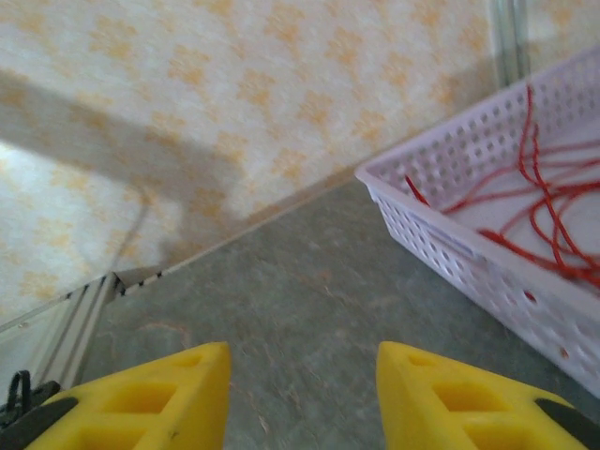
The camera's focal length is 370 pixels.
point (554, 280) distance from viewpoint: 6.3 inches.
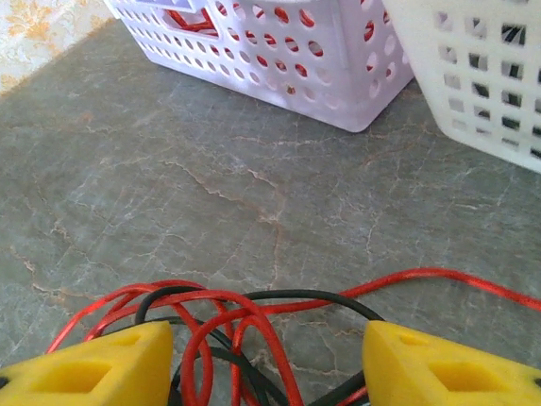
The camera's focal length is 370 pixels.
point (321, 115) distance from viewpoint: 8.1 inches.
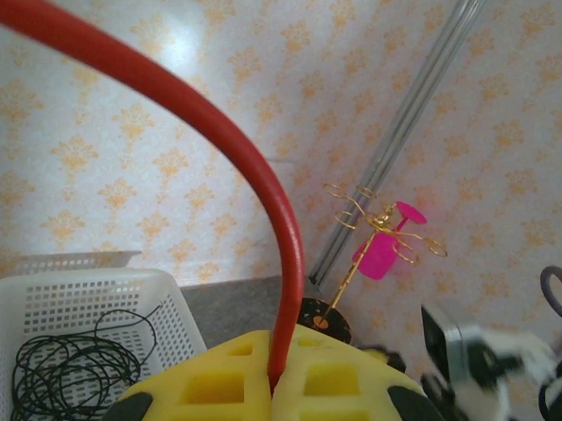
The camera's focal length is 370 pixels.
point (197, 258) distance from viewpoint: 30.1 inches.
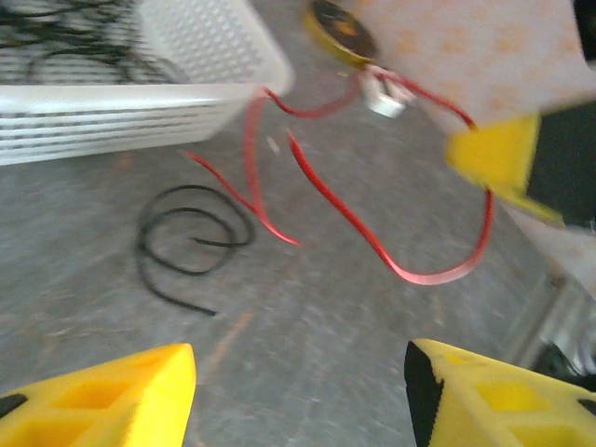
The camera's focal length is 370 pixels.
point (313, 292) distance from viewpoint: 13.4 inches.
